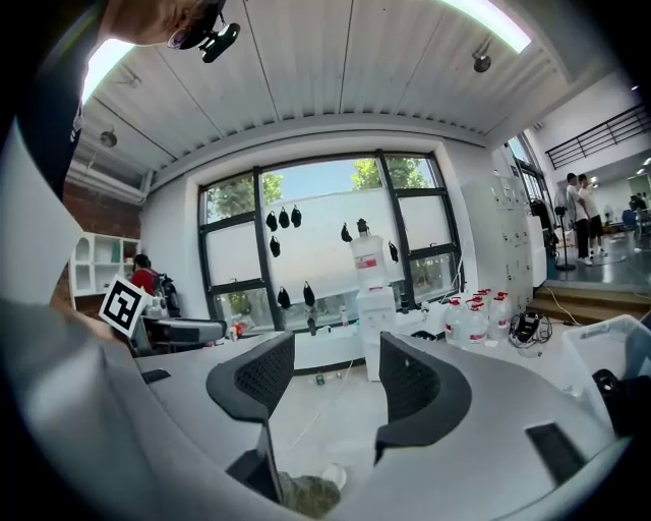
Question: Give the depth of pixel column 312, row 117 relative to the camera. [cm] Answer in a sentence.
Answer: The range from the camera to pixel column 312, row 117 is 142 cm.

Question: In this image, which is closer: pixel column 289, row 326 or pixel column 433, row 319? Answer in a sentence.
Answer: For pixel column 289, row 326 versus pixel column 433, row 319, closer to the camera is pixel column 433, row 319.

Question: Range to pixel column 442, row 142, in cm? Answer in a sentence.
Answer: The z-distance from the camera to pixel column 442, row 142 is 163 cm.

Question: What's the distance to pixel column 245, row 200 from the camera position, in cm? Answer in a sentence.
Answer: Measured from the camera, pixel column 245, row 200 is 179 cm away.

Question: Please tell me the depth of pixel column 277, row 178 as seen from the camera. [cm] Answer in a sentence.
Answer: Pixel column 277, row 178 lies at roughly 184 cm from the camera.

